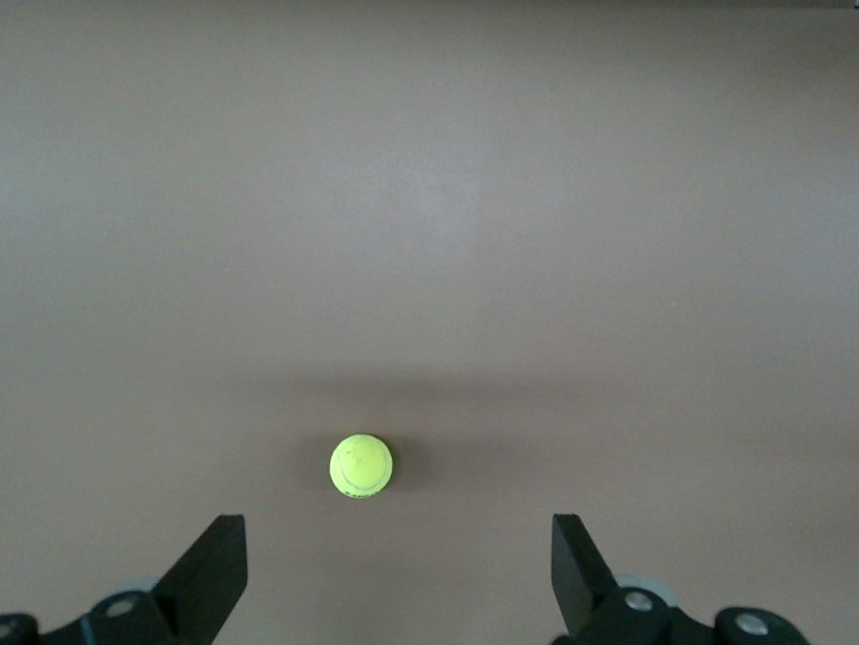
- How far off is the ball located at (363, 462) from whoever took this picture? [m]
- ~0.531 metres.
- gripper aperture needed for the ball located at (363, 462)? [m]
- ~0.064 metres.
